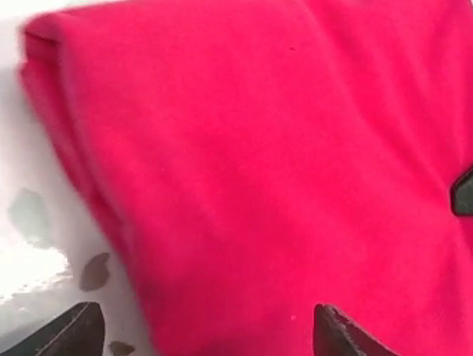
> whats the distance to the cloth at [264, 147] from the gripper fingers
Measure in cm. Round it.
7
